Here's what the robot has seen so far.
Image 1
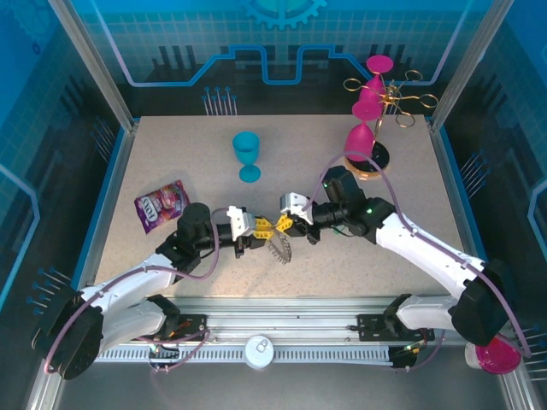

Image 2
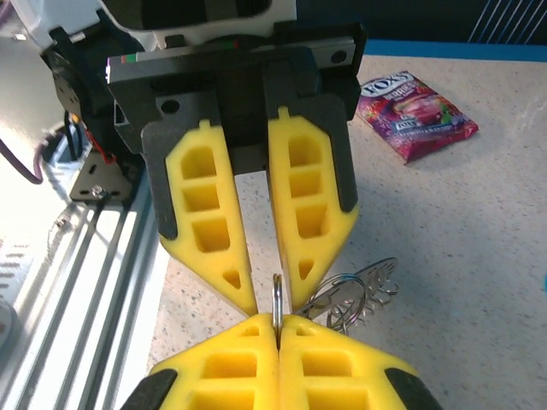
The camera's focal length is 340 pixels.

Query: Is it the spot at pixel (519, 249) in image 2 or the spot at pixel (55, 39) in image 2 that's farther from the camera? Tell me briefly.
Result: Farther: the spot at pixel (519, 249) in image 2
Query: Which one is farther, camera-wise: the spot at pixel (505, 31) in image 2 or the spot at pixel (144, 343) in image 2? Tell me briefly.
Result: Probably the spot at pixel (505, 31) in image 2.
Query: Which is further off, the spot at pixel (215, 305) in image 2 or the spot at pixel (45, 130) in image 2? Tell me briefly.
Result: The more distant is the spot at pixel (45, 130) in image 2.
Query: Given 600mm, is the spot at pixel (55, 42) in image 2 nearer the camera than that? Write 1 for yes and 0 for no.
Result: 1
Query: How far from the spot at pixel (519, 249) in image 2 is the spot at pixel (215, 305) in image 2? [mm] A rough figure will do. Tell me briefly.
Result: Approximately 330mm.
